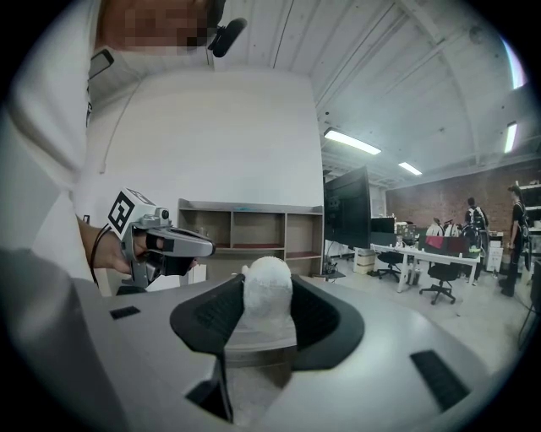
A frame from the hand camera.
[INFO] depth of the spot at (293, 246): 88 cm
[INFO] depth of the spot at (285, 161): 90 cm
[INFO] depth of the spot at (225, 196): 81 cm
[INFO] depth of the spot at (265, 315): 9 cm
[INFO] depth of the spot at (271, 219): 86 cm
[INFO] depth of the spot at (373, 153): 183 cm
